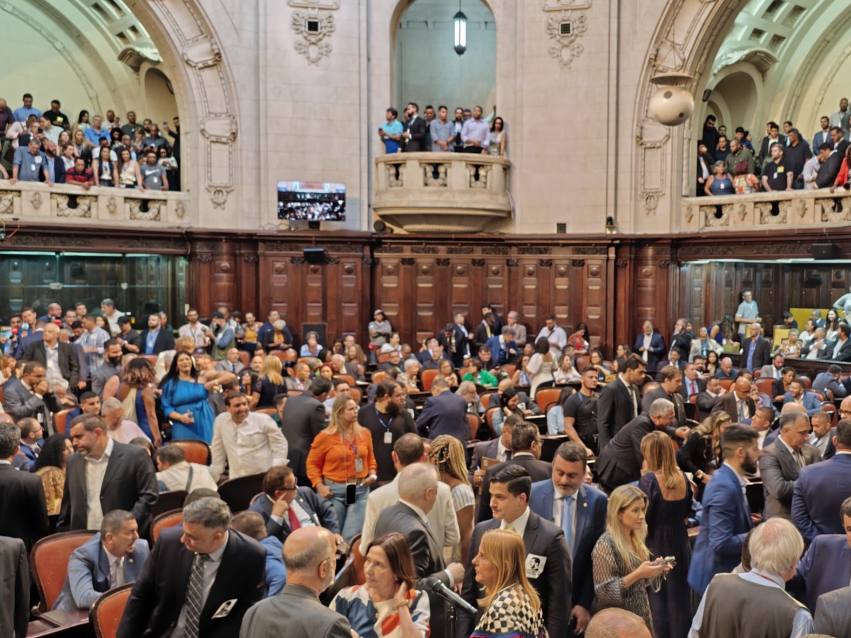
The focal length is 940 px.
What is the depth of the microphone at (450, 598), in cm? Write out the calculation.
Edges: (425, 579), (479, 613)
Actual size parallel to the image plane ≈ 25.7 cm
Size in pixels = √((479 - 425)² + (613 - 579)²) = 64 px
Depth = focal length · actual size / size in pixels = 940 · 25.7 / 64 = 377.5 cm
